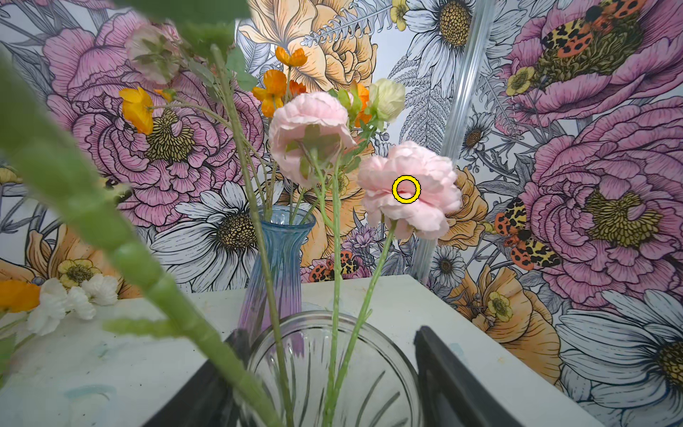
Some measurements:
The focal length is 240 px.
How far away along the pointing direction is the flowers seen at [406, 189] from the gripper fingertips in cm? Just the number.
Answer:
10
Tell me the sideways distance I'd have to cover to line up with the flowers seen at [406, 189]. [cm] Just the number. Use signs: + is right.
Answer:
5
